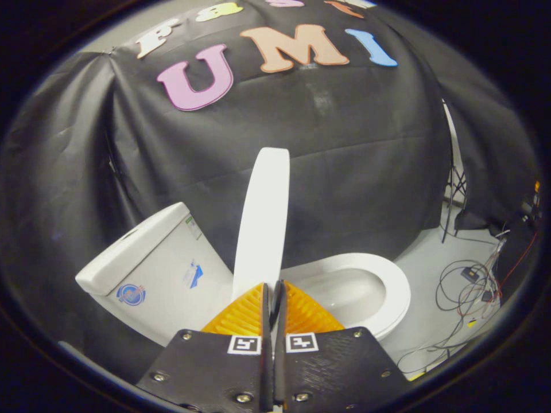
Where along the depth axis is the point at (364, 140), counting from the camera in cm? Depth: 61.0 cm.
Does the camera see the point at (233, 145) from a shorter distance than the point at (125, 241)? No.
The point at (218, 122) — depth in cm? Roughly 60.5 cm from the viewpoint.
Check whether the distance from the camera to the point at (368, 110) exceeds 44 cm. Yes.
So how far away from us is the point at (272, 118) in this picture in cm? 59.9 cm from the camera.
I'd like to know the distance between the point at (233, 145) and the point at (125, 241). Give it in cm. Looks like 51.3 cm.
